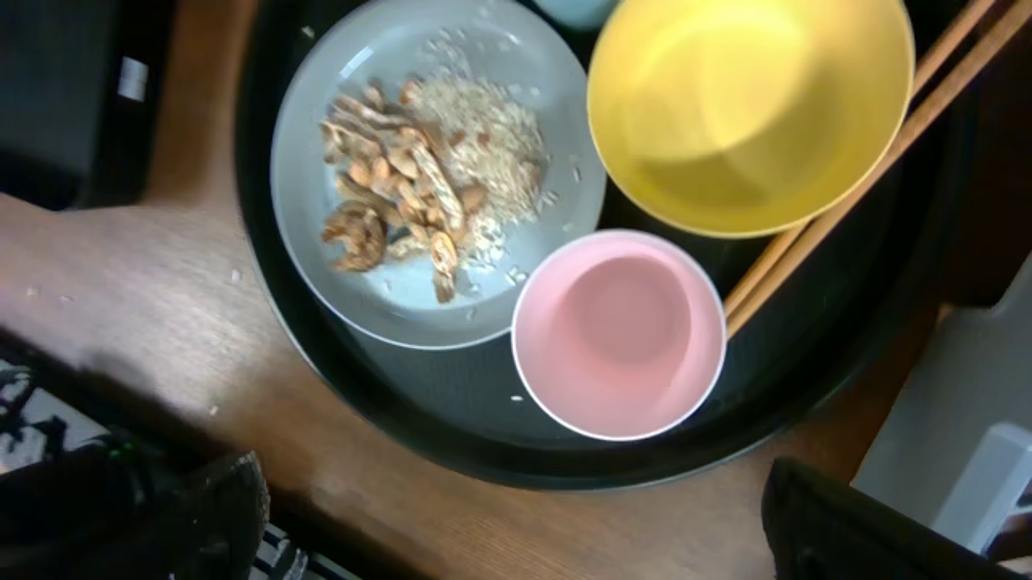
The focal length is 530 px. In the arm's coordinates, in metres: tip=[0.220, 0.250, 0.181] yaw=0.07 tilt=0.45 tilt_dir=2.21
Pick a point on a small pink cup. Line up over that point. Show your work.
Small pink cup: pixel (618, 324)
Where the gripper would land: (603, 339)
Offset right in the picture: about 0.008 m
Offset up in the picture: about 0.008 m
Picture right, in the arm's axes = (cos(yaw), sin(yaw)) = (cos(0.07), sin(0.07)) = (0.998, 0.070)
Picture up, in the arm's axes = (-sin(yaw), cos(yaw)) = (-0.070, 0.998)
Move = offset right * picture right + offset up * picture up = 0.008 * (0.998, 0.070) + 0.008 * (-0.070, 0.998) = (0.007, 0.009) m
Goal = tip + move = (0.220, 0.250) + (0.007, 0.009) = (0.227, 0.259) m
Distance to move = sqrt(0.007^2 + 0.009^2) = 0.011 m
Already lined up (within 0.02 m)? 0.011 < 0.02, so yes
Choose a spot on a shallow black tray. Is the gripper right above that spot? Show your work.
Shallow black tray: pixel (431, 395)
Where the gripper would land: (603, 339)
Offset right in the picture: about -0.097 m
Offset up in the picture: about -0.037 m
Picture right, in the arm's axes = (cos(yaw), sin(yaw)) = (cos(0.07), sin(0.07)) = (0.998, 0.070)
Picture up, in the arm's axes = (-sin(yaw), cos(yaw)) = (-0.070, 0.998)
Move = offset right * picture right + offset up * picture up = -0.097 * (0.998, 0.070) + (-0.037) * (-0.070, 0.998) = (-0.094, -0.044) m
Goal = tip + move = (0.220, 0.250) + (-0.094, -0.044) = (0.126, 0.206) m
Distance to move = sqrt((-0.094)^2 + (-0.044)^2) = 0.104 m
Lined up (within 0.02 m)? 0.104 >= 0.02, so no
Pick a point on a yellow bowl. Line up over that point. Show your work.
Yellow bowl: pixel (750, 89)
Where the gripper would land: (603, 339)
Offset right in the picture: about 0.068 m
Offset up in the picture: about 0.122 m
Picture right, in the arm's axes = (cos(yaw), sin(yaw)) = (cos(0.07), sin(0.07)) = (0.998, 0.070)
Picture up, in the arm's axes = (-sin(yaw), cos(yaw)) = (-0.070, 0.998)
Move = offset right * picture right + offset up * picture up = 0.068 * (0.998, 0.070) + 0.122 * (-0.070, 0.998) = (0.059, 0.127) m
Goal = tip + move = (0.220, 0.250) + (0.059, 0.127) = (0.279, 0.377) m
Distance to move = sqrt(0.059^2 + 0.127^2) = 0.140 m
Already lined up (within 0.02 m)? 0.140 >= 0.02, so no
